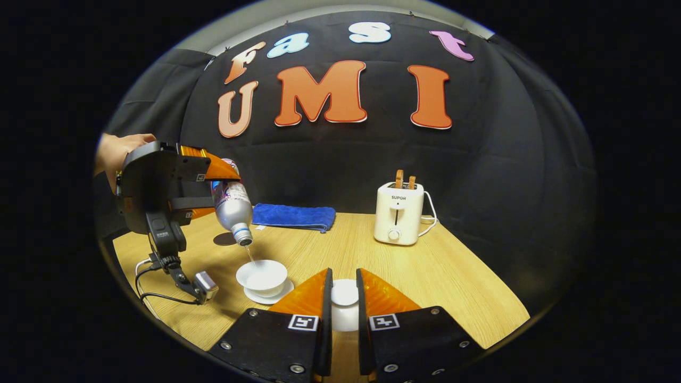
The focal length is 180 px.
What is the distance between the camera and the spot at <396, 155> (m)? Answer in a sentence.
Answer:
The estimated depth of the spot at <396, 155> from the camera is 0.571 metres.
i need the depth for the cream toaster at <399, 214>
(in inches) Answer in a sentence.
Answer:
The camera is separated from the cream toaster at <399, 214> by 15.8 inches.
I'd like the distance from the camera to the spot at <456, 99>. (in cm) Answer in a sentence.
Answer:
From the viewpoint of this photo, the spot at <456, 99> is 41.1 centimetres away.
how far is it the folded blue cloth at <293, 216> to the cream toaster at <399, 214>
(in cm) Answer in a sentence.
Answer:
The folded blue cloth at <293, 216> and the cream toaster at <399, 214> sit about 38.5 centimetres from each other.
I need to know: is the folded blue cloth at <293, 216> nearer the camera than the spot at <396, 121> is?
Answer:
Nope.
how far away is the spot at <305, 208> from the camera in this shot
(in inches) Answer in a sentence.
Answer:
The spot at <305, 208> is at a depth of 27.2 inches.
